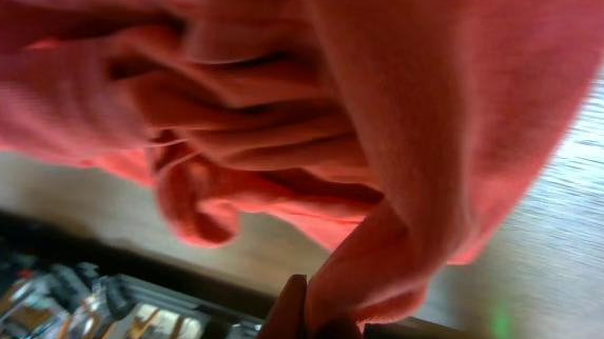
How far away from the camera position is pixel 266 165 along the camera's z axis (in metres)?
0.130

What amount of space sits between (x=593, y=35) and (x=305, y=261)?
0.671ft

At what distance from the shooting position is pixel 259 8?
0.326ft

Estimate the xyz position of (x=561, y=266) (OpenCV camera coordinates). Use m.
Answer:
(0.138, 0.052, 0.178)

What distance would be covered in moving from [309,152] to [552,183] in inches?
4.27

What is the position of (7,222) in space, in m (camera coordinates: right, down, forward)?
(-0.326, 0.059, 0.382)

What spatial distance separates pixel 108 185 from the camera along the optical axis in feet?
0.857

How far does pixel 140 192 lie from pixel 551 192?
252mm

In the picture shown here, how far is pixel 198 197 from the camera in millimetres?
162

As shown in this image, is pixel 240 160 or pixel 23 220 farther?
pixel 23 220

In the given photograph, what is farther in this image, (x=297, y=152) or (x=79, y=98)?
(x=297, y=152)

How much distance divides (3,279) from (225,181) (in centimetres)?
32.9

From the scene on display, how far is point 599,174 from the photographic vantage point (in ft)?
0.445

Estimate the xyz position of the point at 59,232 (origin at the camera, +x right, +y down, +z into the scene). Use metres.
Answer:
(-0.251, 0.065, 0.357)

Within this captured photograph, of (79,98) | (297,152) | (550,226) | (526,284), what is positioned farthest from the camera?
(526,284)

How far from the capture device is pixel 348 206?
144mm

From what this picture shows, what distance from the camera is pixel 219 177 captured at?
0.509 feet

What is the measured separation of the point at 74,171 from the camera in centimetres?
26.1

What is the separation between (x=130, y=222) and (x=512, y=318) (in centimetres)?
29.9

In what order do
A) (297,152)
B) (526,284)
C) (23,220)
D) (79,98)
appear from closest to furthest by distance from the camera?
(79,98)
(297,152)
(526,284)
(23,220)

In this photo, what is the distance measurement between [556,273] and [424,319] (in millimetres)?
106

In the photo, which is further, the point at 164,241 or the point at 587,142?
the point at 164,241

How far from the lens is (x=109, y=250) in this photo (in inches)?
13.80
